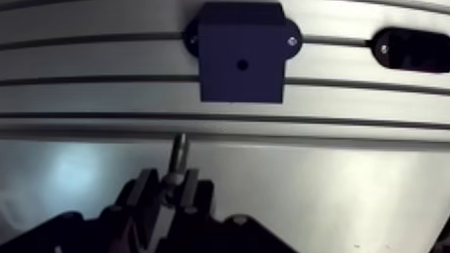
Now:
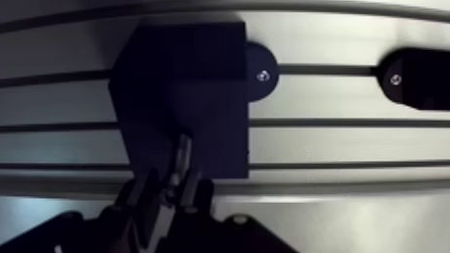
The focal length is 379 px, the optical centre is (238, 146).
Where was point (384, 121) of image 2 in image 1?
[377, 84]
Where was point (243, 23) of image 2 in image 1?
[280, 3]
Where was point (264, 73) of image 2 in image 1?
[293, 39]
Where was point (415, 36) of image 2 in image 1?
[397, 19]
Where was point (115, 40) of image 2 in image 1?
[188, 10]
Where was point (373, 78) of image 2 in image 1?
[368, 49]
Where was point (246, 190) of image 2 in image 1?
[271, 140]
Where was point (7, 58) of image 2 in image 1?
[98, 18]
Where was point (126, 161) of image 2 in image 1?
[179, 110]
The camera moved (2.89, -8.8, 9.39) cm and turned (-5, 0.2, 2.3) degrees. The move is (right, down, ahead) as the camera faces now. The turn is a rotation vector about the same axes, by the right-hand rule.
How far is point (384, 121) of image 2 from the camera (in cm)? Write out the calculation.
In image 1: (377, 84)
Lens distortion: too large to triangulate
Depth: about 29.9 cm
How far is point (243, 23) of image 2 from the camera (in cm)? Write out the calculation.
In image 1: (280, 3)
Lens distortion: too large to triangulate
Depth: about 23.6 cm
